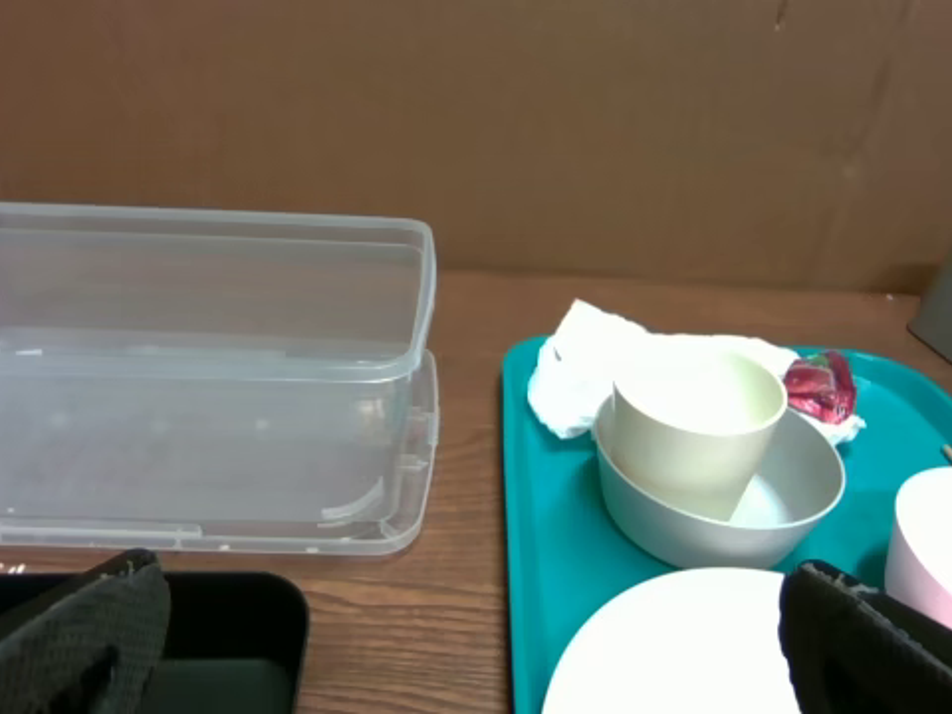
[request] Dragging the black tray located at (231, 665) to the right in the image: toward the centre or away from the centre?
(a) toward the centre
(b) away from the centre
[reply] a
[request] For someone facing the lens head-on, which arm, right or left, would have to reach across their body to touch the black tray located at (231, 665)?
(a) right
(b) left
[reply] b
